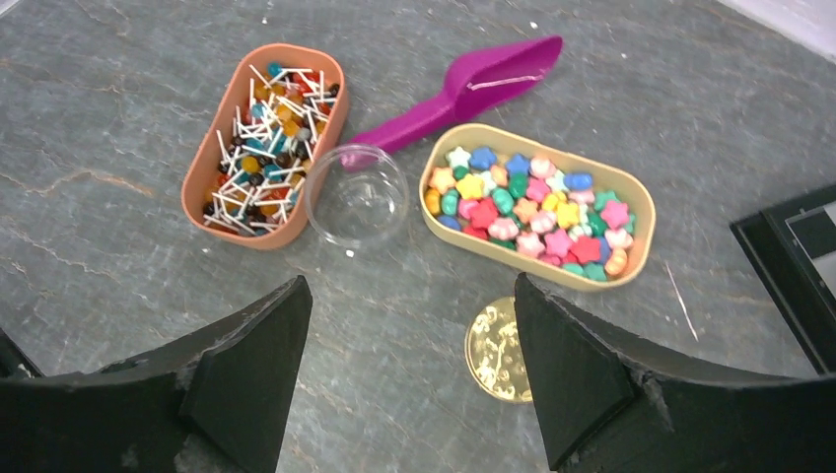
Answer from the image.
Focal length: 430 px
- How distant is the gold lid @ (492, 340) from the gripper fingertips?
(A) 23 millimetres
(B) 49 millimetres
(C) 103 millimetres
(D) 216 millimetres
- (D) 216 millimetres
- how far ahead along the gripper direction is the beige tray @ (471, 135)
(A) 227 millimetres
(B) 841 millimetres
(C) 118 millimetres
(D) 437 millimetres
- (A) 227 millimetres
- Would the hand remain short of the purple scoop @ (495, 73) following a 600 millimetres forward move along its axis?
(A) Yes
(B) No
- (B) No
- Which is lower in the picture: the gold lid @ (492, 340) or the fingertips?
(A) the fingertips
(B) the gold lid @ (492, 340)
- (B) the gold lid @ (492, 340)
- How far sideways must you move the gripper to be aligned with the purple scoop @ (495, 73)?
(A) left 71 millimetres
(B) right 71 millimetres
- (B) right 71 millimetres
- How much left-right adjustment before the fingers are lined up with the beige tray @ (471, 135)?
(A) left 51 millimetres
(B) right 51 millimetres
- (B) right 51 millimetres
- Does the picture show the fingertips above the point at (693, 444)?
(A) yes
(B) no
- (A) yes
